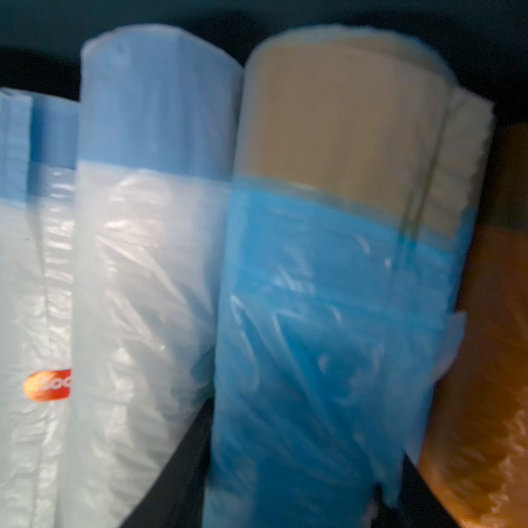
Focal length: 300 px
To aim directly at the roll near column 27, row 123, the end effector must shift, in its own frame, up.
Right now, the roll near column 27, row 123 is 11.2 centimetres from the gripper tips.
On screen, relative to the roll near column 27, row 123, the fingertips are lower.
